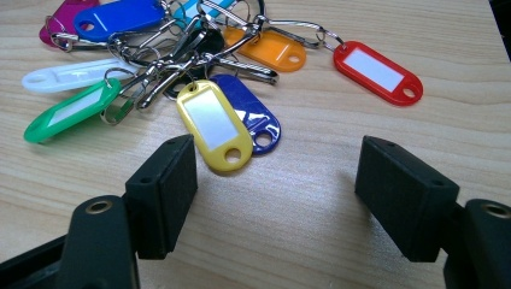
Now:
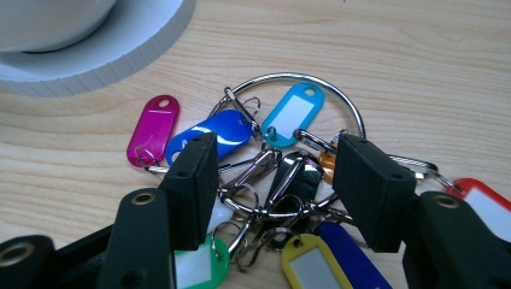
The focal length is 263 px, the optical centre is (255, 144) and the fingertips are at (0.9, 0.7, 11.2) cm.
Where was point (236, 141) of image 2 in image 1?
[147, 19]
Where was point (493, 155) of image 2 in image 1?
[378, 32]
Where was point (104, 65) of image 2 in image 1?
out of view
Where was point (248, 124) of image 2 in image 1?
[161, 8]
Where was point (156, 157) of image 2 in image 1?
[67, 29]
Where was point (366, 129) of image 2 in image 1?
[267, 4]
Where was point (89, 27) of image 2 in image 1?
out of view
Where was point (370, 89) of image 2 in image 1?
out of view
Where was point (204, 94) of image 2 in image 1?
out of view
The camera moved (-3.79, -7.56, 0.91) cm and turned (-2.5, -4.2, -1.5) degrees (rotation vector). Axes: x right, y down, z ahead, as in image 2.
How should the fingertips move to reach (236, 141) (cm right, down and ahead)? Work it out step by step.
Match in image 1: (147, 19)
Lens distortion: small
Without the rotation = (147, 19) rotated by (2.5, 4.2, 1.5) degrees = (170, 6)
Shift in y = 6 - 141 = -135 px
Pixels from centre = 6 - 144 = -138 px
Depth = (focal length * move down - pixels from centre * move ahead) / shift = (263 * (-7.56) - (-138) * 0.91) / (-135) = (-1988.28 - (-125.58)) / (-135) = -1862.7 / (-135) = 13.8 cm
Right of the camera = (x - centre x) * depth / focal length = (236 - 255) * 13.8 / 263 = -1.0 cm
Down from the camera = (y - centre y) * depth / focal length = (141 - 144) * 13.8 / 263 = -0.2 cm
From the fingertips = (right, down, depth) - fingertips = (-1.0, -0.2, 13.8) - (0.9, 0.7, 11.2) = (-1.9, -0.9, 2.6) cm
Is that point where the fingertips would close? no
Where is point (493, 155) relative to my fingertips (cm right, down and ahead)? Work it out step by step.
Match in image 1: (378, 32)
Lens distortion: small
Without the rotation = (378, 32) rotated by (2.5, 4.2, 1.5) degrees = (408, 17)
Shift in y = 17 - 155 = -138 px
Pixels from centre = 17 - 144 = -127 px
Depth = (focal length * move down - pixels from centre * move ahead) / shift = (263 * (-7.56) - (-127) * 0.91) / (-138) = (-1988.28 - (-115.57)) / (-138) = -1872.71 / (-138) = 13.6 cm
Right of the camera ≈ 12.5 cm
Down from the camera ≈ 0.6 cm
From the fingertips = (right, down, depth) - fingertips = (12.5, 0.6, 13.6) - (0.9, 0.7, 11.2) = (11.6, -0.1, 2.4) cm
Is that point where the fingertips would close? no
